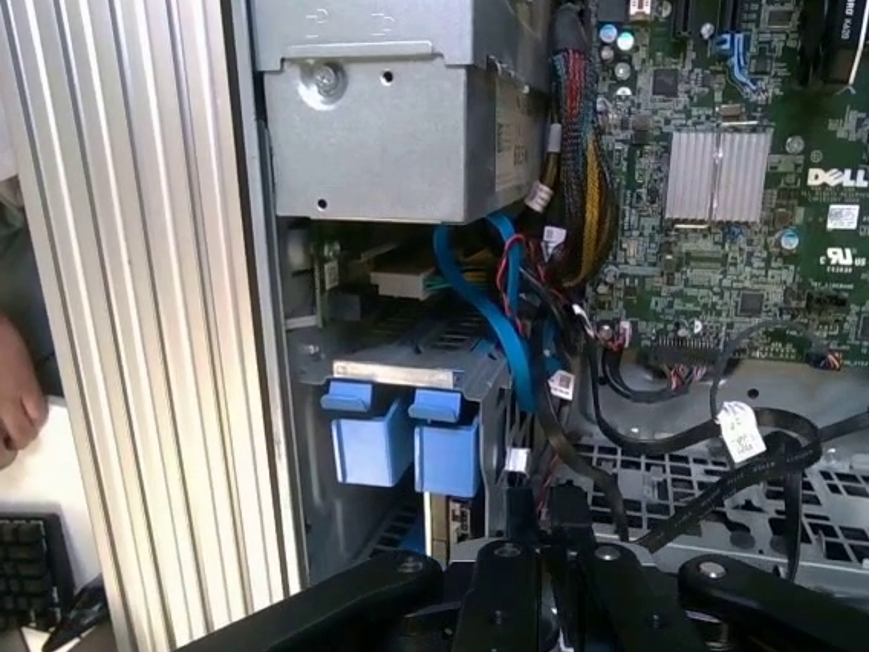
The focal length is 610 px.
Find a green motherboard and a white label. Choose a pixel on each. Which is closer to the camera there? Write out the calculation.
Green motherboard: pixel (834, 224), depth ≈ 28.5 cm
White label: pixel (736, 418), depth ≈ 22.0 cm
Depths: 22.0 < 28.5
Answer: white label
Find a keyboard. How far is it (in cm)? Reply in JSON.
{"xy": [35, 567], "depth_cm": 64.2}
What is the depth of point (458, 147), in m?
0.17
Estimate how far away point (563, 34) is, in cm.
22.5
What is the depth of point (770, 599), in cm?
9.5
